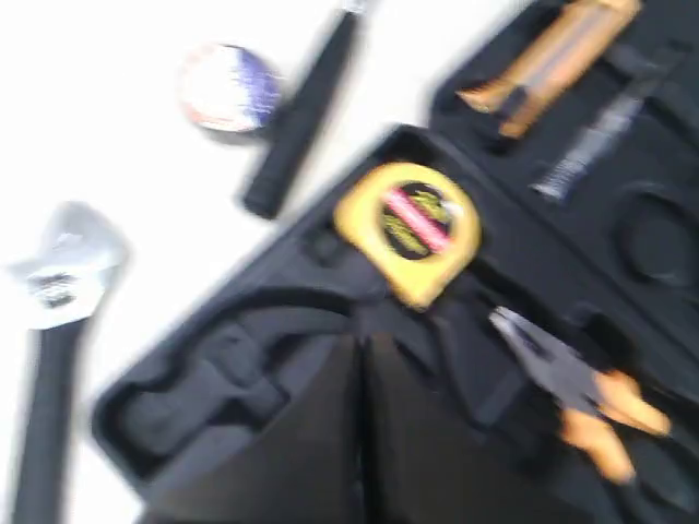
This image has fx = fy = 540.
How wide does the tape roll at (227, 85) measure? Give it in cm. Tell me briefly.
Width-wise, the tape roll at (227, 85) comes in at 5.6 centimetres.
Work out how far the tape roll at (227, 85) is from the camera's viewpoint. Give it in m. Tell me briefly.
Measured from the camera, the tape roll at (227, 85) is 0.309 metres away.
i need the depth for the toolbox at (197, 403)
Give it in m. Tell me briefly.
The camera sees the toolbox at (197, 403) at a depth of 0.236 metres.
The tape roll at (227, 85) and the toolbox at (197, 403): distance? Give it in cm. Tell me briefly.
The 3D distance between the tape roll at (227, 85) and the toolbox at (197, 403) comes to 17.5 centimetres.
